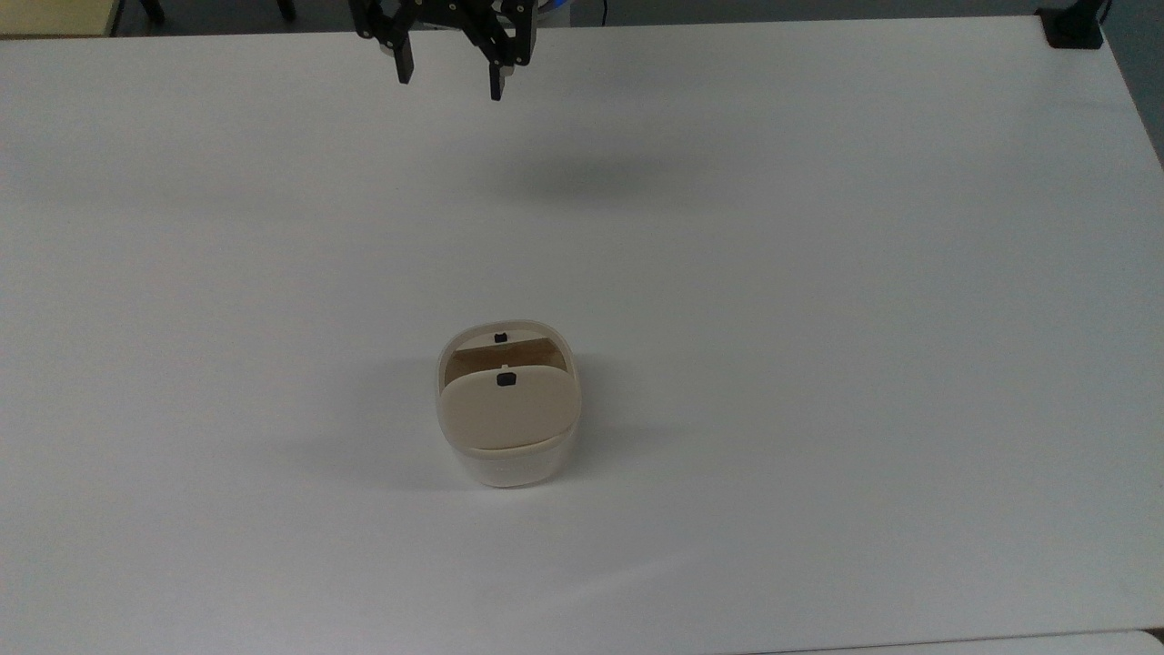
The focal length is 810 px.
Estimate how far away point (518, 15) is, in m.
0.59
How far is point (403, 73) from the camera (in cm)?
66.4
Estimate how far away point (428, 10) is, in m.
0.60
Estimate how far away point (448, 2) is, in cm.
58.3
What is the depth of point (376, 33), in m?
0.64
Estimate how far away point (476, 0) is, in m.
0.59
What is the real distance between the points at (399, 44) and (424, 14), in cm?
4.6
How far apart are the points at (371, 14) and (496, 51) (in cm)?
9.9
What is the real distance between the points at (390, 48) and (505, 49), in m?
0.10
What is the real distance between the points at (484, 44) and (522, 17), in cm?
4.0
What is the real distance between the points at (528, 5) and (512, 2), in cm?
1.3
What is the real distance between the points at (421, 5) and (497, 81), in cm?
9.0
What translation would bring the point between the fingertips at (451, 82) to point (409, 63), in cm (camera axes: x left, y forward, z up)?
3.4, -0.4, 1.5
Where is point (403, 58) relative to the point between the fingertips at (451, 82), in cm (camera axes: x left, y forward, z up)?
3.6, -2.0, 1.3
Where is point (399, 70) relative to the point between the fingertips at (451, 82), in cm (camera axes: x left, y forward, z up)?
4.0, -1.7, 0.5
